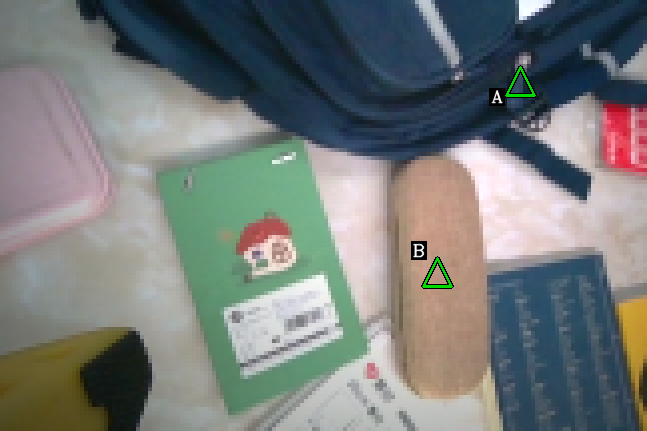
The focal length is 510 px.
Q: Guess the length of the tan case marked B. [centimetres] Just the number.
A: 15.7
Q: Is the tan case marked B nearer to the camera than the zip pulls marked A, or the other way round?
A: tan case
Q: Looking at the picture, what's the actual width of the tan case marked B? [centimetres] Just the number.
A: 6.4
